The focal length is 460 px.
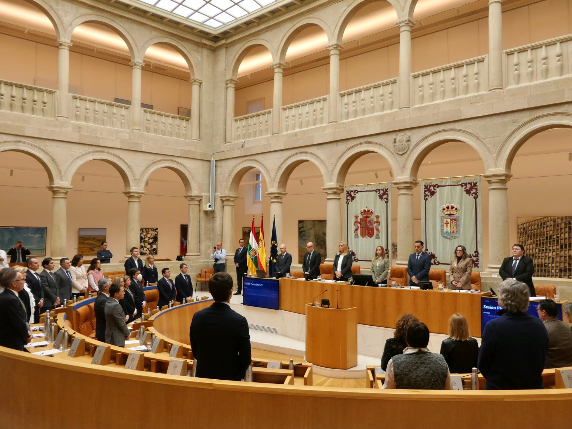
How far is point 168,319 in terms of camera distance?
785 centimetres

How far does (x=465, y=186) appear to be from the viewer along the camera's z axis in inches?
397

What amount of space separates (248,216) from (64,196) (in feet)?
28.5

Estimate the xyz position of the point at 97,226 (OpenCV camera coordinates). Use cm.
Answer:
(-716, 45, 1726)

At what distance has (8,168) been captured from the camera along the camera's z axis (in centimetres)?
1519

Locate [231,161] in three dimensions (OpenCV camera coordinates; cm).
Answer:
(-181, -175, 1516)

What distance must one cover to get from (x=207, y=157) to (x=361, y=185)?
242 inches

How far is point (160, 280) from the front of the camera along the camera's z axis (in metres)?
9.21

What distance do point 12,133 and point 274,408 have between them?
11659mm

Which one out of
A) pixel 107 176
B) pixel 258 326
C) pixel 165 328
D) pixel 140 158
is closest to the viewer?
pixel 165 328

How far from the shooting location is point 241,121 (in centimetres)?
1516

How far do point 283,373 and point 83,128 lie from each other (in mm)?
11455

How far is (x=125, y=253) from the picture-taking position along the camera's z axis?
691 inches

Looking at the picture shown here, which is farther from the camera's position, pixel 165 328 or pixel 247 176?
pixel 247 176

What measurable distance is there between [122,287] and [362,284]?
4.81m

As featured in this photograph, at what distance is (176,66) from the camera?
17.5 meters

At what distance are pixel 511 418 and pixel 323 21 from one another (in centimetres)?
1231

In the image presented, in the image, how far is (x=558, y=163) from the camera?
12272mm

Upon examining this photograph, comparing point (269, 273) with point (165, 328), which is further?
point (269, 273)

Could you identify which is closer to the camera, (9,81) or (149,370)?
(149,370)

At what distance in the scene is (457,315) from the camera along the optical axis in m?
4.00

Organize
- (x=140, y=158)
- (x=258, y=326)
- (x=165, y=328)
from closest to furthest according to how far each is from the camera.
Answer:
(x=165, y=328) → (x=258, y=326) → (x=140, y=158)

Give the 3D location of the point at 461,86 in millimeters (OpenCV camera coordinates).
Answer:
(3938, -2886, 10225)
